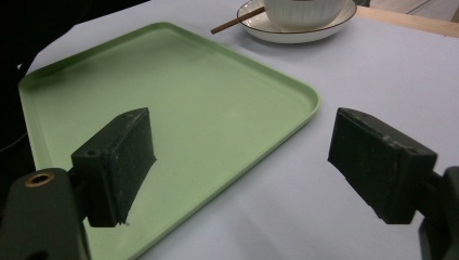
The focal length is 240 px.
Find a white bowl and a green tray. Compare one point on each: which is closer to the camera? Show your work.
White bowl: pixel (299, 14), depth ~ 32.8 cm
Green tray: pixel (228, 106), depth ~ 26.8 cm
Depths: 26.8 < 32.8
Closer: green tray
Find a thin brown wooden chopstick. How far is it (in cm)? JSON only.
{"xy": [241, 17], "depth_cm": 36.2}
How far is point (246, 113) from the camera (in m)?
0.26
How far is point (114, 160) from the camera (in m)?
0.07
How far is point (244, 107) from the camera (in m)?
0.26
